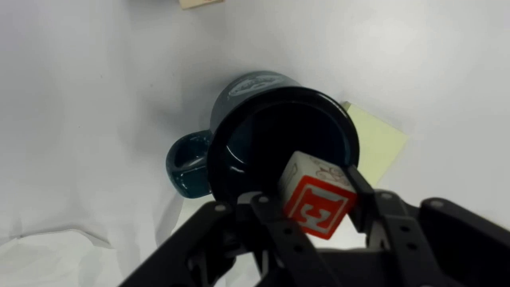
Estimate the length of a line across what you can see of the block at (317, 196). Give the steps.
Actual size: about 4.0 cm
Edges: (280, 178), (348, 212)
Size in pixels = sqrt((348 - 280)^2 + (212 - 178)^2) = 76 px
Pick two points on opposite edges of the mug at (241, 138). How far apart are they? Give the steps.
Actual size: about 12.8 cm
Edges: (166, 164), (341, 106)
Size in pixels = sqrt((341 - 166)^2 + (164 - 106)^2) = 184 px
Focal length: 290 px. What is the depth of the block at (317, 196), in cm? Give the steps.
Depth = focal length * actual size / size in pixels = 290 * 4.0 / 76 = 15.3 cm
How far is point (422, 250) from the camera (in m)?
0.09
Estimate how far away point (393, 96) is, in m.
0.29
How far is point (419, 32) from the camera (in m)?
0.27
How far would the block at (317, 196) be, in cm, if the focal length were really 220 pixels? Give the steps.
Depth = focal length * actual size / size in pixels = 220 * 4.0 / 76 = 11.6 cm
